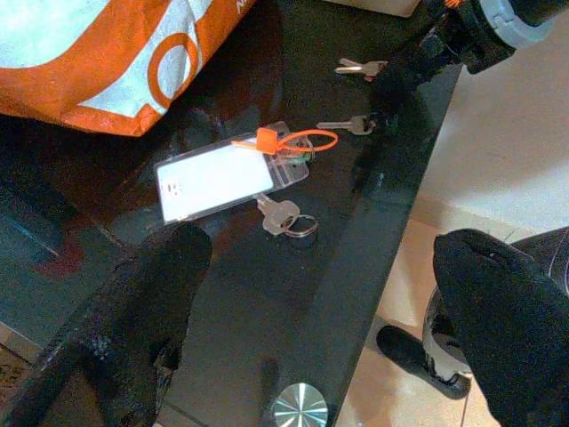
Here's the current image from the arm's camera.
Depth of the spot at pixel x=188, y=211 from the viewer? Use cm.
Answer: 27.1 centimeters
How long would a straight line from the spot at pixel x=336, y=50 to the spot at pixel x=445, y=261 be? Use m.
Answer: 0.312 meters
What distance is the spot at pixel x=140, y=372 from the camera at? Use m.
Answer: 0.066 meters
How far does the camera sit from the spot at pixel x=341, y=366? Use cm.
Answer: 22.3 centimeters
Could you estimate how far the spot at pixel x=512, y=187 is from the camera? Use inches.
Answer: 30.4 inches
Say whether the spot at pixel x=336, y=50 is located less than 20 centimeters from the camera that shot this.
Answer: No
